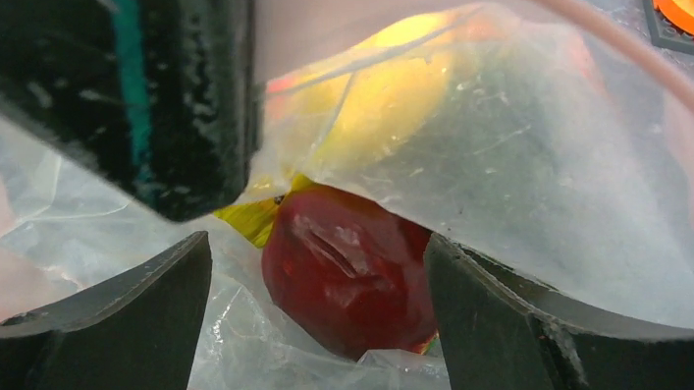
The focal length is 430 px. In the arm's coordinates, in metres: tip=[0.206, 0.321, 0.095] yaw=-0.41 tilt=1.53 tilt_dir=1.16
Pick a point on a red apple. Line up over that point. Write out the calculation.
Red apple: at (346, 278)
Going straight down, the gripper lands at: (315, 252)
Gap right in the image ≈ 0.012 m
Gap up in the image ≈ -0.009 m
Image right, in the arm's axes = (cos(yaw), sin(yaw)) = (cos(-0.41), sin(-0.41)) = (0.917, -0.399)
Image up, in the arm's axes = (-sin(yaw), cos(yaw)) = (0.399, 0.917)
Move = gap right × image right + gap up × image up = 0.012 × (0.917, -0.399) + (-0.009) × (0.399, 0.917) = (0.007, -0.013) m
Target = tip + move = (0.206, 0.321) + (0.007, -0.013) = (0.213, 0.308) m
Length of the move = √(0.007² + (-0.013)²) = 0.015 m
Lined up before the move (within 0.02 m)? 0.015 < 0.02, so yes
